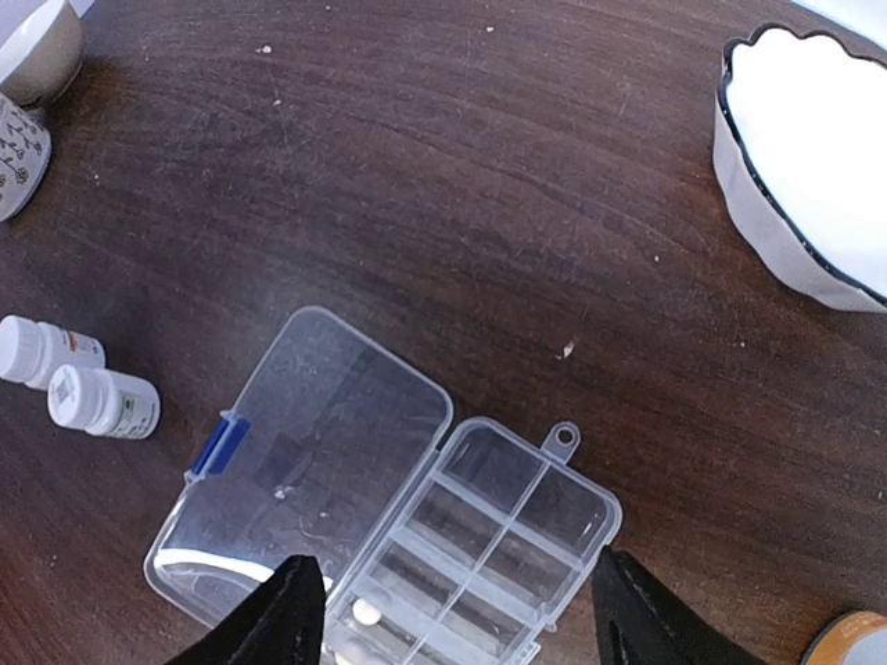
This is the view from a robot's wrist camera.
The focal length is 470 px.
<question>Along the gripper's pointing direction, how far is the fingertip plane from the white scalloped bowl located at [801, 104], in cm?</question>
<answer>Approximately 13.1 centimeters</answer>
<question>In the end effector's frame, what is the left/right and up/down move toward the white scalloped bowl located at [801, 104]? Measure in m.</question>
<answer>0.166 meters right, 0.120 meters up</answer>
